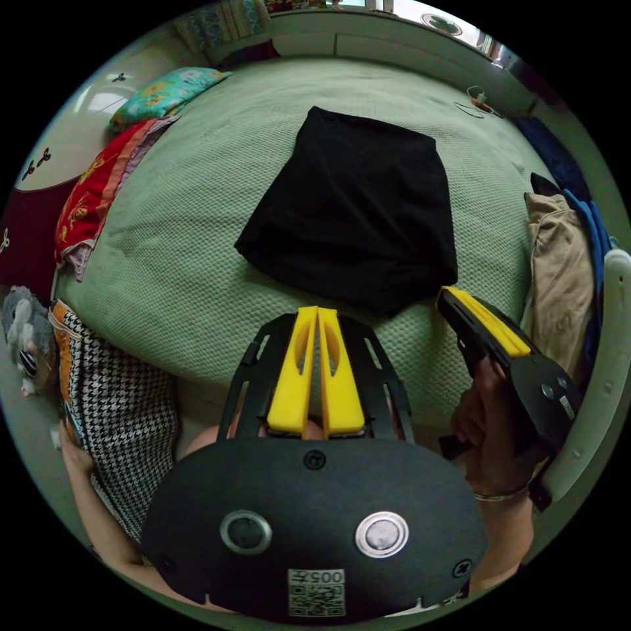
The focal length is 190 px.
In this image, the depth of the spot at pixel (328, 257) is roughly 228 millimetres.
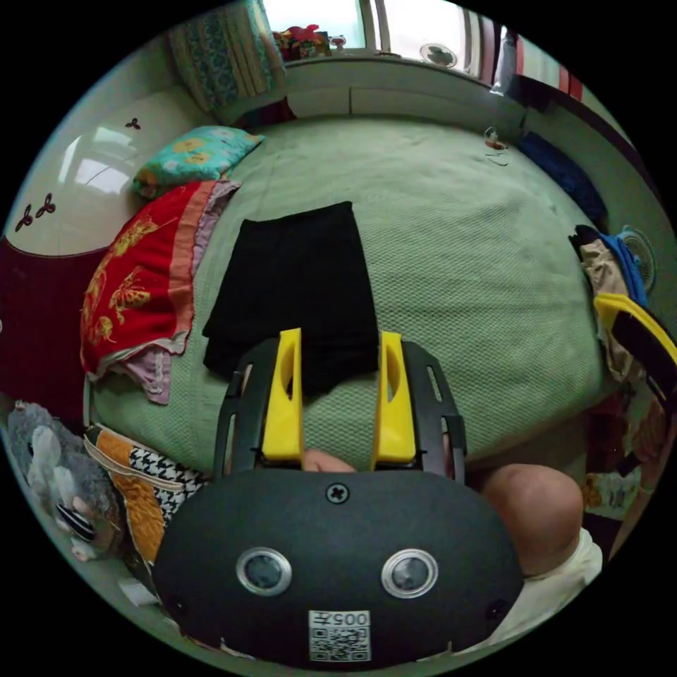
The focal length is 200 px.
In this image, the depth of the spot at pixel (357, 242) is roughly 357 millimetres.
